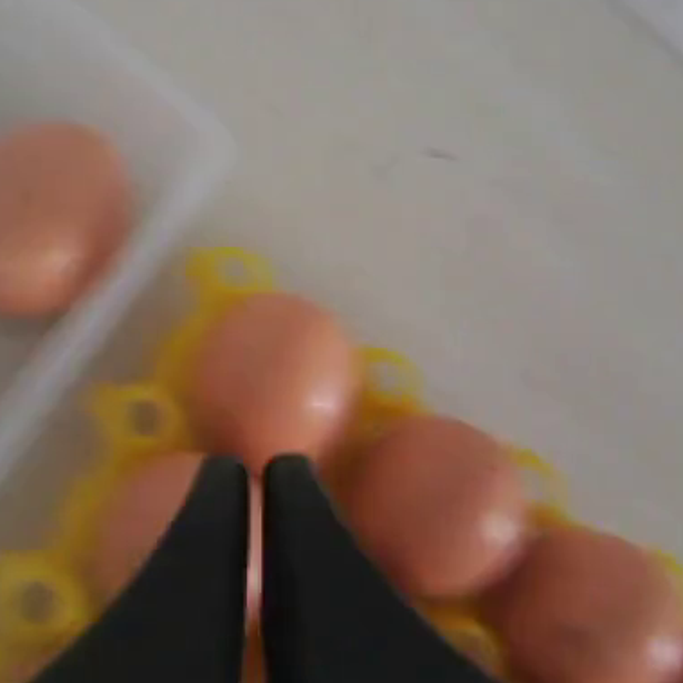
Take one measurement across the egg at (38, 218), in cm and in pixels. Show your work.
Real span ~ 5.1 cm
Opposite edges: (38, 125), (38, 316)
Apparent span = 316 - 125 = 191 px
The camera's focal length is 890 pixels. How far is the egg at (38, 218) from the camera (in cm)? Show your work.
Distance = focal length * real span / apparent span = 890 * 5.1 / 191 = 23.8 cm
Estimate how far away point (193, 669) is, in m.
0.071
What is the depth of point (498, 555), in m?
0.219
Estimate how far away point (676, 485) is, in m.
0.321
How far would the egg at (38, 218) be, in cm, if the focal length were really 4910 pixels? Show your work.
Distance = focal length * real span / apparent span = 4910 * 5.1 / 191 = 131.1 cm
